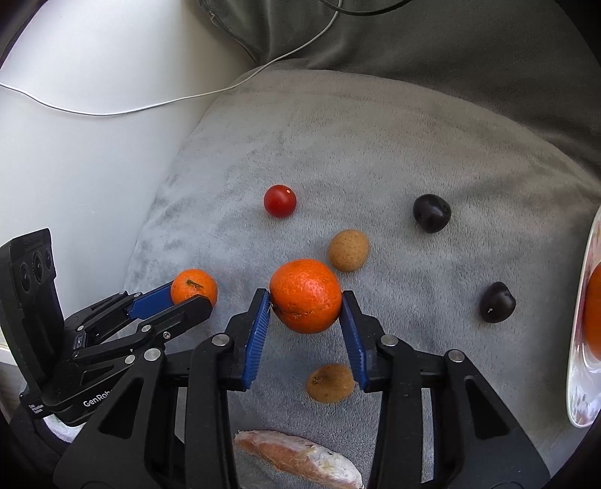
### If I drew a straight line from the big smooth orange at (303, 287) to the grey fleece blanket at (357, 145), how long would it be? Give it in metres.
It comes to 0.12 metres.

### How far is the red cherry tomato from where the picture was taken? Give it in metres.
Close to 0.17 metres.

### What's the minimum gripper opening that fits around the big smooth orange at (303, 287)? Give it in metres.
Maybe 0.03 metres.

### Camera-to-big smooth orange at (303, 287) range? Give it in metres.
Somewhere near 0.10 metres.

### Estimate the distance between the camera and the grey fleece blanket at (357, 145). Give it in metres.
Approximately 0.17 metres.

